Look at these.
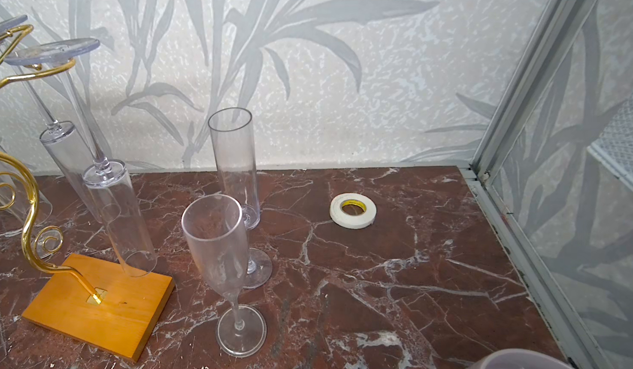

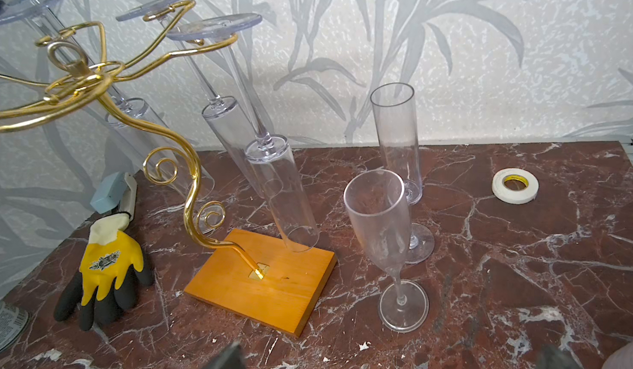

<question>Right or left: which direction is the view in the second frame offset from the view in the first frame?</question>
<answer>left</answer>
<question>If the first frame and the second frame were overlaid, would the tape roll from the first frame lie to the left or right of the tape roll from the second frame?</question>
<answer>left</answer>
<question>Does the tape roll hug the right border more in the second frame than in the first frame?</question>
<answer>yes</answer>
